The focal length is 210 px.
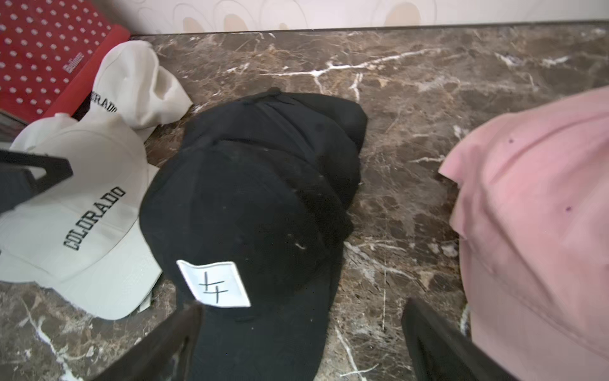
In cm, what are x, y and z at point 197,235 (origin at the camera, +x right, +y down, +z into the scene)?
(-7.6, 3.1, 15.3)

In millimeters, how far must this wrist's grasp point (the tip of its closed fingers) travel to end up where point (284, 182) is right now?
80

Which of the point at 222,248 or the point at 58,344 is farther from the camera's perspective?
the point at 58,344

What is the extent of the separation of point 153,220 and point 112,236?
0.503 feet

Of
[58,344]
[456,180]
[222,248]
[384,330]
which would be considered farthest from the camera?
[58,344]

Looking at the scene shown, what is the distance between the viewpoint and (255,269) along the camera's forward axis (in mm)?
159

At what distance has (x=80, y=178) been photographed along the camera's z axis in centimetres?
23.0

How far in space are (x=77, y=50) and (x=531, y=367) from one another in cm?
73.2

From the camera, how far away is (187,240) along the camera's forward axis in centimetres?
15.5

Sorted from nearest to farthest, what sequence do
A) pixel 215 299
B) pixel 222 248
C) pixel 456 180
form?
pixel 222 248, pixel 215 299, pixel 456 180

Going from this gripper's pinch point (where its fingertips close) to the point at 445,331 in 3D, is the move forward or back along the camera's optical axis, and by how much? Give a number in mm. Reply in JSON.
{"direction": "back", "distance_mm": 23}

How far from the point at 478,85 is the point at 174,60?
0.53 meters

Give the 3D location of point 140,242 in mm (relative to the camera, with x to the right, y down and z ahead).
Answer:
(-207, 63, 271)

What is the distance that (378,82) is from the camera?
0.31 m

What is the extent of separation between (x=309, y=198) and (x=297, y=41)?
0.34 m

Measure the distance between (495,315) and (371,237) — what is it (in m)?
0.11

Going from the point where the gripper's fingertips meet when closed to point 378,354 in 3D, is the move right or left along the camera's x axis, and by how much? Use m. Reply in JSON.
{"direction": "right", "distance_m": 0.066}

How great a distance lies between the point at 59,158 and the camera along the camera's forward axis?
182mm

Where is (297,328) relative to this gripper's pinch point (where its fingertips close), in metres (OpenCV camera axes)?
(-0.006, 0.063, 0.091)

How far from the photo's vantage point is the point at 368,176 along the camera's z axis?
0.846ft

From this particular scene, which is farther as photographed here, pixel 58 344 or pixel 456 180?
pixel 58 344

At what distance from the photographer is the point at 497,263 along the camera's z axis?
16.2 cm

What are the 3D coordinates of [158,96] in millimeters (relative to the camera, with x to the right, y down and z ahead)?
(-230, -138, 338)

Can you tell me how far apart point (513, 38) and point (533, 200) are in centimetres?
27.2

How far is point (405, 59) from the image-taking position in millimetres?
315

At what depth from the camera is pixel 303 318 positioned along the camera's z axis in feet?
0.62

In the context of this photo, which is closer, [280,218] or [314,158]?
[280,218]
